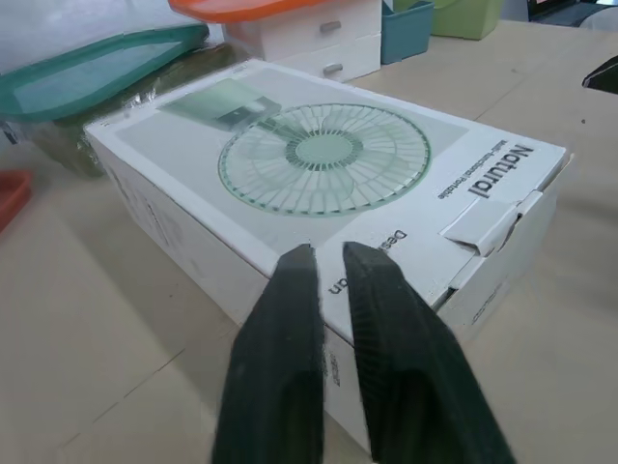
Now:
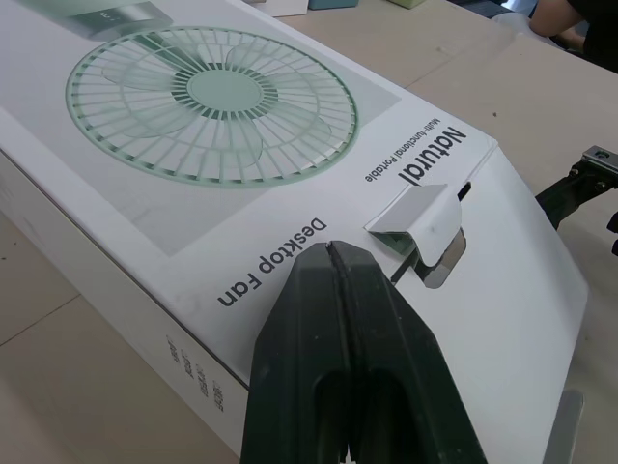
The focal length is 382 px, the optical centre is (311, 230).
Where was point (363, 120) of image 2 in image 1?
[435, 153]
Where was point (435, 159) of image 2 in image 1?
[503, 173]
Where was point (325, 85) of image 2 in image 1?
[401, 131]
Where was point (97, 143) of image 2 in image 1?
[240, 198]
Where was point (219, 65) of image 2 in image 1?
[317, 132]
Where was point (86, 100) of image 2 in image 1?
[231, 172]
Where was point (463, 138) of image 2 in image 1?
[531, 152]
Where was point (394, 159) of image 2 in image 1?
[463, 179]
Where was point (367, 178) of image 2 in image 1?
[439, 196]
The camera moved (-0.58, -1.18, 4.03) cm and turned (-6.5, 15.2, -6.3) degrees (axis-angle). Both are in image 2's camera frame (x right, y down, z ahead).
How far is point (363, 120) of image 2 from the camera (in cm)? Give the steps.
In image 1: (435, 153)
Lens distortion: small
Corrected for the turn = (435, 153) rotated by (6.5, -15.2, 6.3) degrees = (341, 120)
Disparity in x = 341 - 363 = -22 px
Pixels from centre = 341 - 311 = 30 px
Depth = (focal length * move right - pixels from centre * move ahead) / disparity = (382 * (-0.58) - 30 * 4.03) / (-22) = (-221.56 - 120.9) / (-22) = -342.46 / (-22) = 15.6 cm
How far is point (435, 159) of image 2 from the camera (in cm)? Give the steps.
In image 1: (503, 173)
Lens distortion: small
Corrected for the turn = (503, 173) rotated by (6.5, -15.2, 6.3) degrees = (398, 150)
Disparity in x = 398 - 435 = -37 px
Pixels from centre = 398 - 311 = 87 px
Depth = (focal length * move right - pixels from centre * move ahead) / disparity = (382 * (-0.58) - 87 * 4.03) / (-37) = (-221.56 - 350.61) / (-37) = -572.17 / (-37) = 15.5 cm
